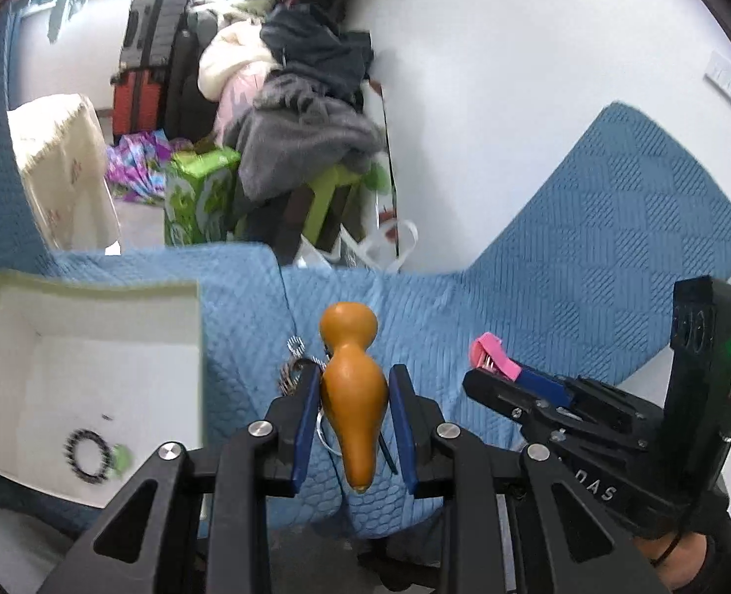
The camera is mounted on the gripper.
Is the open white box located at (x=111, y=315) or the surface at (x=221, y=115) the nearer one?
the open white box located at (x=111, y=315)
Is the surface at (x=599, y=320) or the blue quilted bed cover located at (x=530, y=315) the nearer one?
the surface at (x=599, y=320)
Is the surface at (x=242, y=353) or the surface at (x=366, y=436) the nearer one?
the surface at (x=366, y=436)
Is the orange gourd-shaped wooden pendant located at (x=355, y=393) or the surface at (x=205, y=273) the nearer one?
the orange gourd-shaped wooden pendant located at (x=355, y=393)
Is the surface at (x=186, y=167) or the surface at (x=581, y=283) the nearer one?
the surface at (x=581, y=283)
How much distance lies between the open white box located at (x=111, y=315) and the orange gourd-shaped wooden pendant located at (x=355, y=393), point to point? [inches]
9.7 inches
